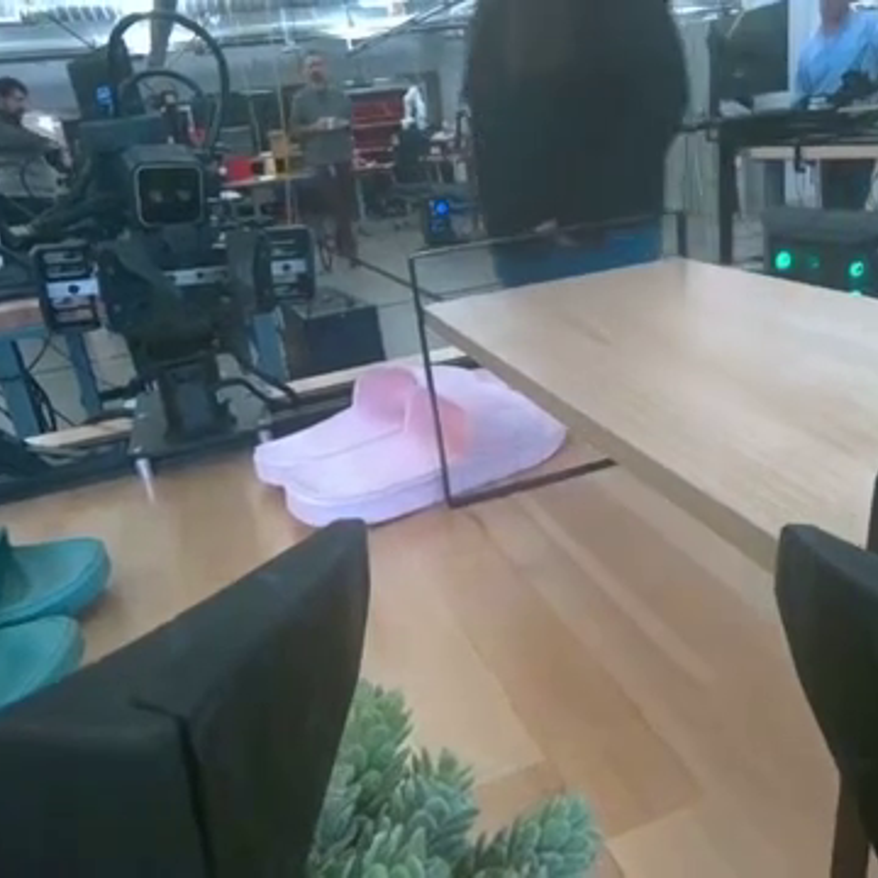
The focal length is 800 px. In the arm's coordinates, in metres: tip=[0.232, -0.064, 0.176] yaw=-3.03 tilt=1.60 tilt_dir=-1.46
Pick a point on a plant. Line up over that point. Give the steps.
Plant: at (435, 806)
Where the gripper would land: below the picture
Error right in the picture ≈ -0.035 m
Error up in the picture ≈ 0.036 m
Picture right, in the arm's axes = (cos(yaw), sin(yaw)) = (cos(-3.03), sin(-3.03)) = (-0.994, -0.111)
Picture up, in the arm's axes = (-sin(yaw), cos(yaw)) = (0.111, -0.994)
Move = error right × picture right + error up × picture up = -0.035 × (-0.994, -0.111) + 0.036 × (0.111, -0.994) = (0.039, -0.032) m
New position = tip + move = (0.232, -0.064) + (0.039, -0.032) = (0.271, -0.096) m
Distance to move = √(0.039² + (-0.032)²) = 0.050 m
Lined up before moving (within 0.02 m)? 0.050 ≥ 0.02, so no
